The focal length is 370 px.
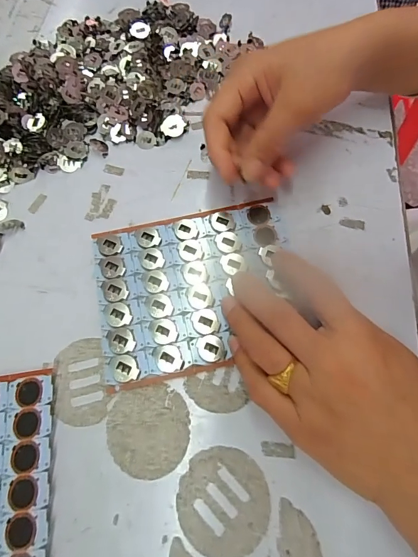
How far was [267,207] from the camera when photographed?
0.956ft

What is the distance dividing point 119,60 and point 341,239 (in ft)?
0.873

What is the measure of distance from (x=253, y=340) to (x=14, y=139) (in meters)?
0.266

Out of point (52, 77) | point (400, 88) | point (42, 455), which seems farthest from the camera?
point (52, 77)

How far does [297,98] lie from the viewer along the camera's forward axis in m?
0.230

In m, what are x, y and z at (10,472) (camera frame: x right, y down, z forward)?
(-0.123, 0.113, 0.247)

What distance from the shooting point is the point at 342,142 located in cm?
31.0

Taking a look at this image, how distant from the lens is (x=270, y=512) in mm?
246

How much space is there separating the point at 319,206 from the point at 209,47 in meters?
0.199

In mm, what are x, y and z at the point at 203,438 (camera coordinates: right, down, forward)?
(-5, 96, 256)

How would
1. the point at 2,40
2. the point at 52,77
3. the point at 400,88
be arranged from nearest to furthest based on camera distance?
the point at 400,88, the point at 52,77, the point at 2,40

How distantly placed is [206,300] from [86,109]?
207 millimetres

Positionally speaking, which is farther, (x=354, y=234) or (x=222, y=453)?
(x=354, y=234)

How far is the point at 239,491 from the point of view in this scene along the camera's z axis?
0.815 feet

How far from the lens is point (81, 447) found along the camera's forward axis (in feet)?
0.841

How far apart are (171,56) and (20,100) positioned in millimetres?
153

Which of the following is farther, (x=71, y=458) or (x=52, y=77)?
(x=52, y=77)

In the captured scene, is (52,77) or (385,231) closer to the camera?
(385,231)

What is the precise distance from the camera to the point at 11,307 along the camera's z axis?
282 mm

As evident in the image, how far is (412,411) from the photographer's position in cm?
21.0

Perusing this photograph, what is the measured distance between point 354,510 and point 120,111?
1.114 ft

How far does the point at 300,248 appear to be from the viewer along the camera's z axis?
28.5 cm

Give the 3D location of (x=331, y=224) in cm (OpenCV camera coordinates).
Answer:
(9.6, -4.8, 29.0)
